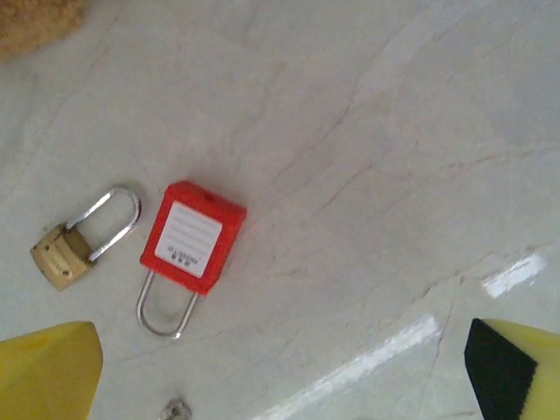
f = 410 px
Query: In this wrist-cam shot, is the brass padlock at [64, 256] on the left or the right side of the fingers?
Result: Compared with the jaws, the brass padlock at [64, 256] is off to the left.
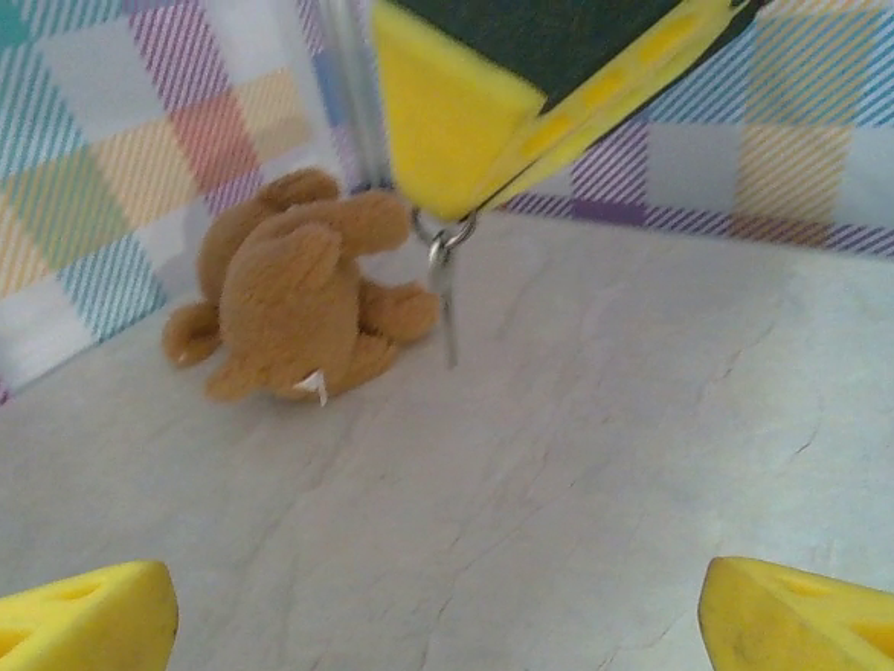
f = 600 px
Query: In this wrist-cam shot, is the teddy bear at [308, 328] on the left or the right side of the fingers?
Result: Compared with the jaws, the teddy bear at [308, 328] is off to the left.
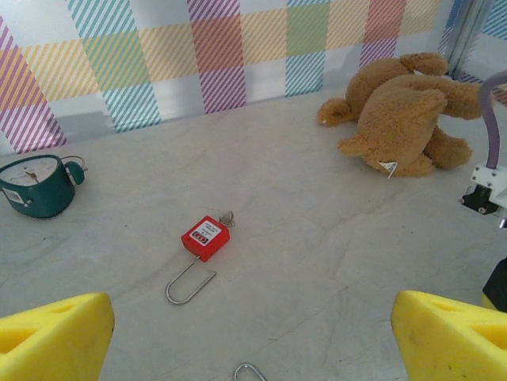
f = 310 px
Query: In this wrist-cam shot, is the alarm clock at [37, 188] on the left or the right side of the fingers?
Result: Compared with the jaws, the alarm clock at [37, 188] is off to the left.
